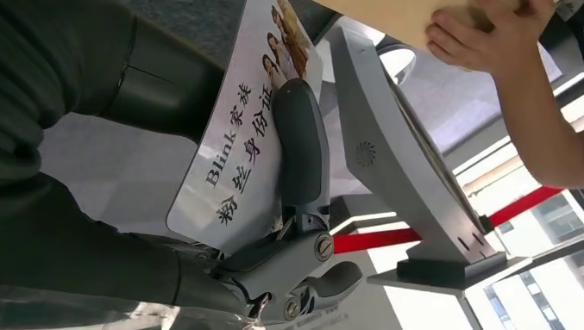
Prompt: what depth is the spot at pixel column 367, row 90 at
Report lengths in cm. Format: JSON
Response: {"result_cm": 133.4}

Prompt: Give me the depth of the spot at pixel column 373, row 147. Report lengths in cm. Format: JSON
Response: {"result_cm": 128.3}

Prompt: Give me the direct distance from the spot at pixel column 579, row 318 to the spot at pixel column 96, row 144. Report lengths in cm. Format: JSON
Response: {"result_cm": 377.0}

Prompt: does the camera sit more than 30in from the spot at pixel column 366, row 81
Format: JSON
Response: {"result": true}

